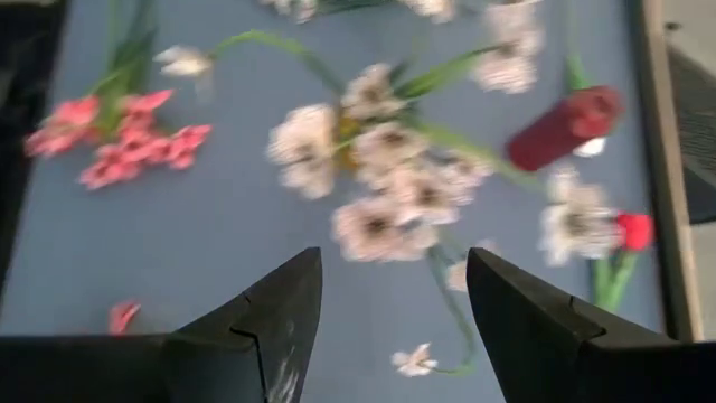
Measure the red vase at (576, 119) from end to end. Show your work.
Real size ≈ 13.0 cm
Endpoints: (509, 155), (618, 98)
Size in the image = √((618 - 509)² + (155 - 98)²) = 123 px
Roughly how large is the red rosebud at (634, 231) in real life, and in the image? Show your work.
Real size ≈ 4.4 cm
Endpoints: (634, 214), (634, 251)
Size in the image = 251 - 214 = 37 px
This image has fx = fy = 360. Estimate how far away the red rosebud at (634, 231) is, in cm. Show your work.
Distance from the camera = focal length × real size / size in the image = 360 × 4.4 / 37 = 42.8 cm
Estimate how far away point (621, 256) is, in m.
0.429
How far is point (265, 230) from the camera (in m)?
0.406
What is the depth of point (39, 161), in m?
0.403
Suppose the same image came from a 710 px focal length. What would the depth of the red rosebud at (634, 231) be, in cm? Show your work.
Distance from the camera = focal length × real size / size in the image = 710 × 4.4 / 37 = 84.4 cm
